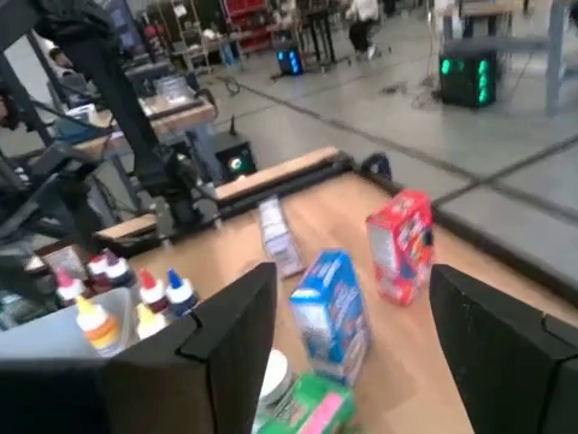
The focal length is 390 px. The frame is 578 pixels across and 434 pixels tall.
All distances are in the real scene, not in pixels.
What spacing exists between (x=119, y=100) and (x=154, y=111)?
1.53 metres

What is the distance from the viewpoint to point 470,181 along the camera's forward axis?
7.776 feet

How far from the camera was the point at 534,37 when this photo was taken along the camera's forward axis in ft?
9.14

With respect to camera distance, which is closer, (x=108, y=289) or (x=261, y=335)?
(x=261, y=335)

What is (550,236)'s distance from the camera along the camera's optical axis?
1.75 m

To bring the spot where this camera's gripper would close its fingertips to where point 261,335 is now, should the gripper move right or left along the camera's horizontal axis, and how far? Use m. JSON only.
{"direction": "left", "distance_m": 0.026}

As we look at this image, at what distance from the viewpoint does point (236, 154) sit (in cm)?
250.4

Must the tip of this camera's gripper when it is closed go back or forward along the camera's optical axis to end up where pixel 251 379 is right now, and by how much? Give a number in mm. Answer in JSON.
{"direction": "back", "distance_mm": 27}

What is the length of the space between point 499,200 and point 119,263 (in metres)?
2.10

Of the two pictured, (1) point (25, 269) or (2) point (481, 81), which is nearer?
(1) point (25, 269)

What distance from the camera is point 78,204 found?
414 mm

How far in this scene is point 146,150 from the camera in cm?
70.9

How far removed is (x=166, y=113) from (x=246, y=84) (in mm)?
3697

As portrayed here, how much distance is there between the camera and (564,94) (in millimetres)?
3179

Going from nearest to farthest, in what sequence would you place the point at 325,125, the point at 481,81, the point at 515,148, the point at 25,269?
the point at 25,269, the point at 515,148, the point at 481,81, the point at 325,125

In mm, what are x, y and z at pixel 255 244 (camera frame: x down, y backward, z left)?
(48, -702, 57)

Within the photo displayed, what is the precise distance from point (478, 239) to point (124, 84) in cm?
59.6

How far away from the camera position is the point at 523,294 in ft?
1.44

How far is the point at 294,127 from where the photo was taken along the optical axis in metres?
4.01

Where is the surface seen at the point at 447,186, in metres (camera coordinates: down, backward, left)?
(-0.194, -2.402, -1.004)

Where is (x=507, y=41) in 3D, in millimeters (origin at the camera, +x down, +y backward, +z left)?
(-1434, -3036, -1788)

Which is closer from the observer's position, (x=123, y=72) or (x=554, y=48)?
(x=123, y=72)

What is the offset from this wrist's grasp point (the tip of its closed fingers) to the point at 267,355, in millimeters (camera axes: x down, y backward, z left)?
(16, 13, 25)

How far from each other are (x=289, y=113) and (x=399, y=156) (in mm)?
1831

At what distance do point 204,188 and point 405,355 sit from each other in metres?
0.54

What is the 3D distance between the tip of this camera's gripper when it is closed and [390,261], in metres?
0.35

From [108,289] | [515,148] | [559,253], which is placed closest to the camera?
[108,289]
